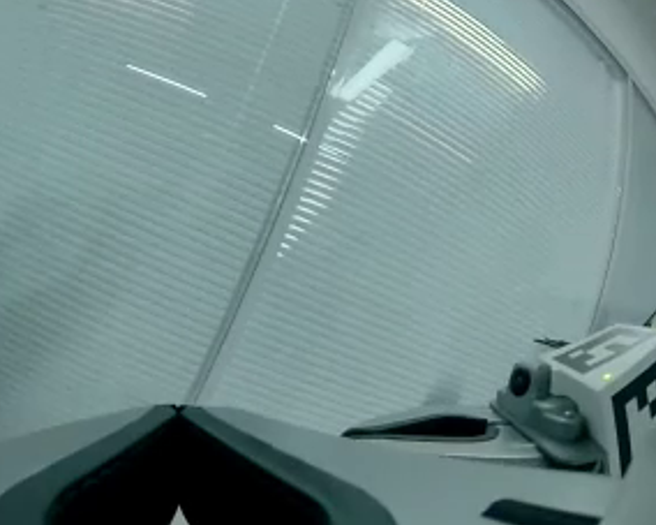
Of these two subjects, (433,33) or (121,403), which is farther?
(433,33)

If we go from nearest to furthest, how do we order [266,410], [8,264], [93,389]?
[8,264]
[93,389]
[266,410]

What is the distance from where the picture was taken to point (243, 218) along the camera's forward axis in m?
0.697

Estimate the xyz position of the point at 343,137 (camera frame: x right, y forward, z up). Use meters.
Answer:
(0.042, 0.758, 0.268)

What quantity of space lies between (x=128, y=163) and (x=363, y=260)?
0.548 m

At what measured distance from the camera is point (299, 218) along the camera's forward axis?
2.433 feet

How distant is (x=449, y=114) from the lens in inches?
33.71

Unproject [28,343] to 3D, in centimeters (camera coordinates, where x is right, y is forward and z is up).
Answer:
(-61.5, 55.1, -19.5)

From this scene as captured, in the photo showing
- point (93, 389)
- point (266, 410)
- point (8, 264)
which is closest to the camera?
point (8, 264)

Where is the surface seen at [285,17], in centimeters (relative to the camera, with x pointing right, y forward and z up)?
(-5.7, 67.9, 53.8)

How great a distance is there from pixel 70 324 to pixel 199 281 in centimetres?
29.8

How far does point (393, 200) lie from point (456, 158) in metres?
0.208

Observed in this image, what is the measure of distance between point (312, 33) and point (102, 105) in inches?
19.30

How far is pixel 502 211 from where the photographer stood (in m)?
0.948

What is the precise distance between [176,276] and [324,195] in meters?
0.356

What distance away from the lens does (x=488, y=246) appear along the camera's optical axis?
942 millimetres

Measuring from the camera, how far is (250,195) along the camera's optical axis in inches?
27.42

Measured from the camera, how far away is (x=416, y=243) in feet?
2.810

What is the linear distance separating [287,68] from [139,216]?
1.475 ft

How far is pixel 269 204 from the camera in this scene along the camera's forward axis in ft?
2.342

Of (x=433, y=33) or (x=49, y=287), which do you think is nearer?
(x=49, y=287)

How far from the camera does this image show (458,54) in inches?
33.68
